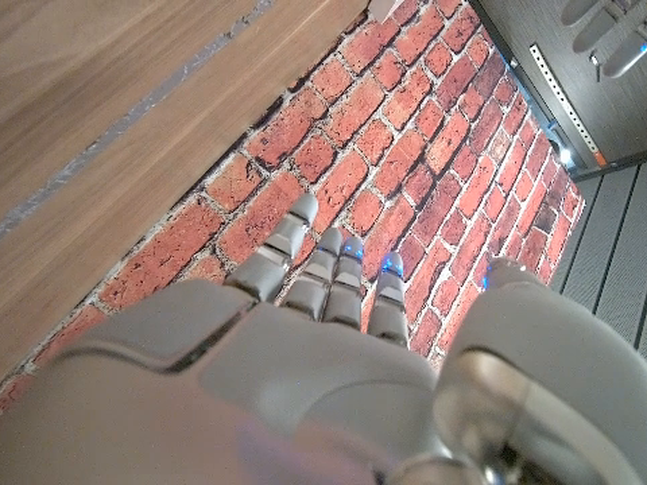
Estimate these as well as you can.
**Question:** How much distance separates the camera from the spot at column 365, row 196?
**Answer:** About 61.7 cm

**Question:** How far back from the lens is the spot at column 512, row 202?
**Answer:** About 77.2 cm

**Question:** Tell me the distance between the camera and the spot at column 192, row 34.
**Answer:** About 24.8 cm

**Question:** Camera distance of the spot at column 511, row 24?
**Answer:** About 156.2 cm

